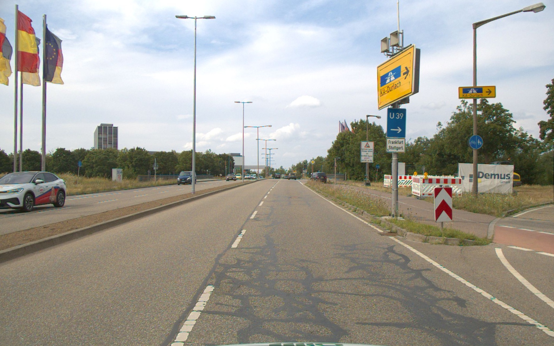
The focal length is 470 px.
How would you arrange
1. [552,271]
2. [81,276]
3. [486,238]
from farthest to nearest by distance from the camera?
1. [486,238]
2. [552,271]
3. [81,276]

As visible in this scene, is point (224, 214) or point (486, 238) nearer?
point (486, 238)

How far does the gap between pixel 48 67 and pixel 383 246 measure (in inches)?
2276

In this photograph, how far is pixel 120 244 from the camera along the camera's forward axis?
9547 mm

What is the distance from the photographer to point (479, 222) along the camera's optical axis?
14.9m

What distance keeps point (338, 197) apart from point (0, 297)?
20910 mm

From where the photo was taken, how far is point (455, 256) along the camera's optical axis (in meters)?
8.60

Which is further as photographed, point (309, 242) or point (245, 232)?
point (245, 232)

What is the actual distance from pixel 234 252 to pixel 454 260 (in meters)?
3.96

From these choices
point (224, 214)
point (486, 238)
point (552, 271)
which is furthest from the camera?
point (224, 214)

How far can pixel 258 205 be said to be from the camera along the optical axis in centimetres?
2098

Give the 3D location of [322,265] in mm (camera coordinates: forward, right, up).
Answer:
(7665, 679, -1495)

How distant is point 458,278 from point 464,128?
167ft

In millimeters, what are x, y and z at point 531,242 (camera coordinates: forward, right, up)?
(10839, 5815, -1594)

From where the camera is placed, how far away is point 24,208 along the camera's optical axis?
18584 mm

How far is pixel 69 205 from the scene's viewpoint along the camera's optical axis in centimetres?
2187

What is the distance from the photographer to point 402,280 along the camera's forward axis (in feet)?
22.0

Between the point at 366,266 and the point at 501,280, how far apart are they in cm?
199

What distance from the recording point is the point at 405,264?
804 centimetres

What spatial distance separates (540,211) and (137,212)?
1708 cm

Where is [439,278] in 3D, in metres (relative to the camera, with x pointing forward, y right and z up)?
(6.88, 2.33, -1.52)

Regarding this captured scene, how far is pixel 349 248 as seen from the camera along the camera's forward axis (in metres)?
9.39

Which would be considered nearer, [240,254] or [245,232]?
[240,254]
